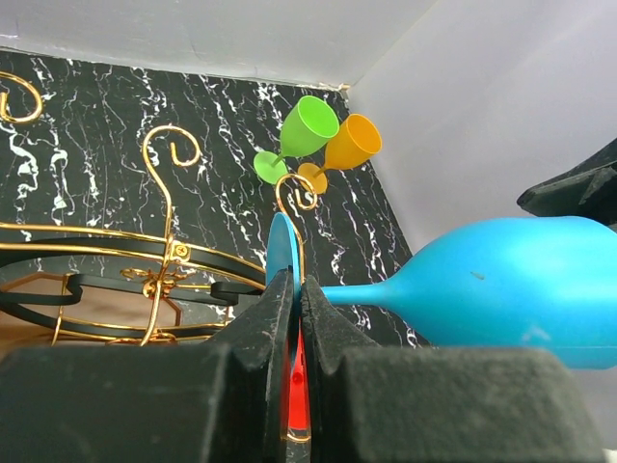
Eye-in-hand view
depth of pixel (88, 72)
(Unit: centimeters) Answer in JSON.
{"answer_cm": 60.8}
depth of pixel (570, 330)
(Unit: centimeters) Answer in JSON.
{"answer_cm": 15.8}
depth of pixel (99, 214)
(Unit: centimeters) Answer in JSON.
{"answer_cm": 53.1}
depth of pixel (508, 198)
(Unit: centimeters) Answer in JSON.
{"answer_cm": 73.7}
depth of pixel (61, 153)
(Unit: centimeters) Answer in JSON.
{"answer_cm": 53.4}
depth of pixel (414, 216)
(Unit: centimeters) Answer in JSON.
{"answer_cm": 90.7}
